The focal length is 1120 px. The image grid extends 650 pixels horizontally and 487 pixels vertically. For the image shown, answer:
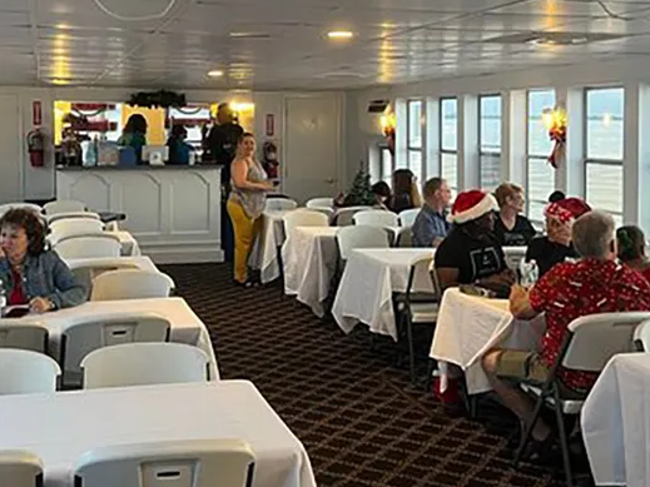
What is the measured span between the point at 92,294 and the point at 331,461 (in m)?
1.56

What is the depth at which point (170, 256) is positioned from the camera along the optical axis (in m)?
13.5

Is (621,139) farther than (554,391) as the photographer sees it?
Yes

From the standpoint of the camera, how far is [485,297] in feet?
19.1

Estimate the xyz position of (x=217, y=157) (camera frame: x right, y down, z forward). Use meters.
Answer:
(-1.41, -1.13, 14.61)

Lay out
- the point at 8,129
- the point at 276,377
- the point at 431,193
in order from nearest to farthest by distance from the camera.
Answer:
1. the point at 276,377
2. the point at 431,193
3. the point at 8,129

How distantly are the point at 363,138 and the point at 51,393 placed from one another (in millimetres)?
12595

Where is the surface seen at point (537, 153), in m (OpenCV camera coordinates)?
(2.14, -0.91, 11.41)

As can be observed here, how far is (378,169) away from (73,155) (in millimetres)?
4276

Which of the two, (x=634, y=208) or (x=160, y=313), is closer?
(x=160, y=313)

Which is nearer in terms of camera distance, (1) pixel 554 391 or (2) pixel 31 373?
(2) pixel 31 373

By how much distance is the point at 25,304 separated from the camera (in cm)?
500

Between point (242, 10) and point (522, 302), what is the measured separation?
200cm

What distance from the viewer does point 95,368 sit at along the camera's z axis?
372 centimetres

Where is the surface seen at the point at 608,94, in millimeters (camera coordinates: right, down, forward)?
(2474, -1301, 9948)

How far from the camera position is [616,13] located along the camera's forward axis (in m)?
5.58

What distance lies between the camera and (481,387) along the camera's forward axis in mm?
5596

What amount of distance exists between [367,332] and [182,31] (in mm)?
2967

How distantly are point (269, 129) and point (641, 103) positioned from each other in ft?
24.5

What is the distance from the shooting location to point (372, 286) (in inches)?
295

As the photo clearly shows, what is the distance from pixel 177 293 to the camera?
1068 cm

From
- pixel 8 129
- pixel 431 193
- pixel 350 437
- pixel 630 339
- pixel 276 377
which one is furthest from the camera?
pixel 8 129

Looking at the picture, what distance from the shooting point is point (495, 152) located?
40.1ft
